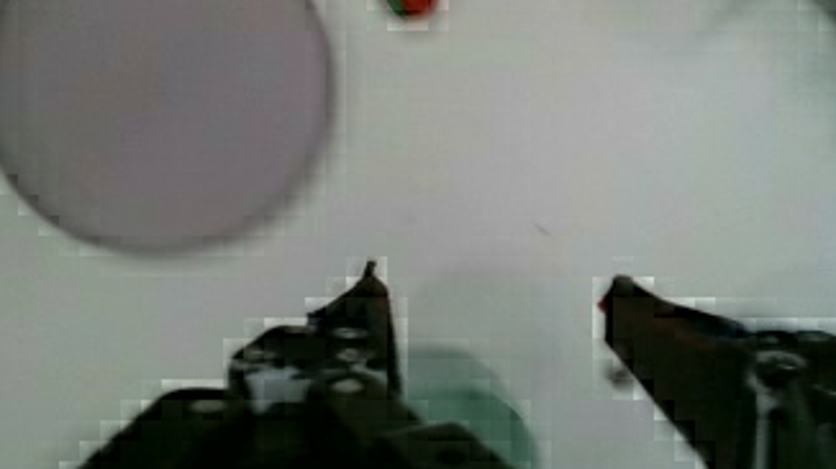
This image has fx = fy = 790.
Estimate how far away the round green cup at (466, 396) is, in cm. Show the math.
Real span ≈ 10.1 cm
Edge pixels: (409, 361), (533, 438)
Span in pixels = sqrt((533 - 409)^2 + (438 - 361)^2) = 146 px
Distance = focal length * real span / span in pixels = 790 * 10.1 / 146 = 54.7 cm
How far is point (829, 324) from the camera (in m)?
0.56
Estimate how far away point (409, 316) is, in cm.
55.0
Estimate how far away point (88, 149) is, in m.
0.54
